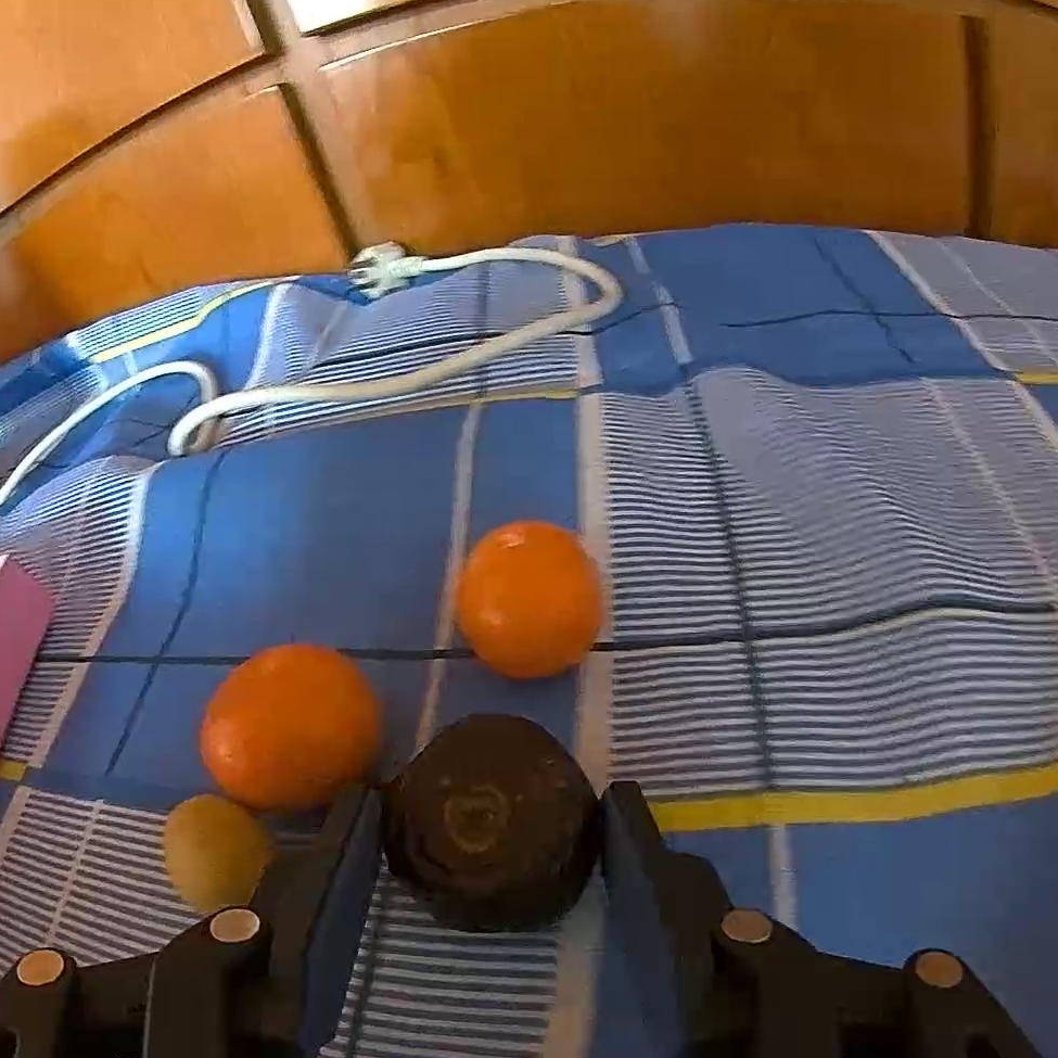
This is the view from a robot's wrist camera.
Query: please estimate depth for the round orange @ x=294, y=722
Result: 13.3 centimeters.
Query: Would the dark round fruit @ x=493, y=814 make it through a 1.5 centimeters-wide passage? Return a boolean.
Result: False
